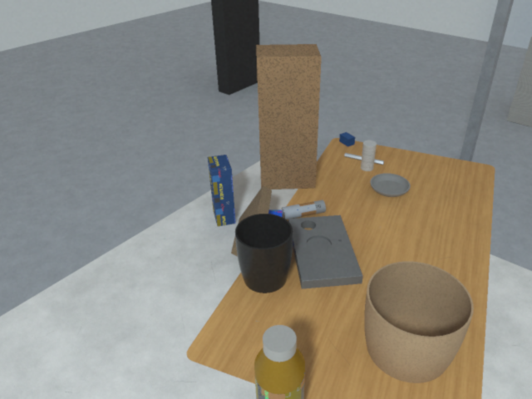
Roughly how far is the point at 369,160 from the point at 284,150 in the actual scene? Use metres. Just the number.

0.18

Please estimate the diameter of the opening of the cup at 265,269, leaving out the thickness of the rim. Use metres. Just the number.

0.07

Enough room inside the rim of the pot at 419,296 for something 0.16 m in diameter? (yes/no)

no

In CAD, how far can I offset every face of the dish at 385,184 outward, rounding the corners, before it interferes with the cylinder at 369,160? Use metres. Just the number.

0.03

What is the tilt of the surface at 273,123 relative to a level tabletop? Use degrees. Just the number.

90

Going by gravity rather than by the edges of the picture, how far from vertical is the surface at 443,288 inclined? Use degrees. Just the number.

2

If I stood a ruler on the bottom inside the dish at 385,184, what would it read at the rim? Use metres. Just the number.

0.01

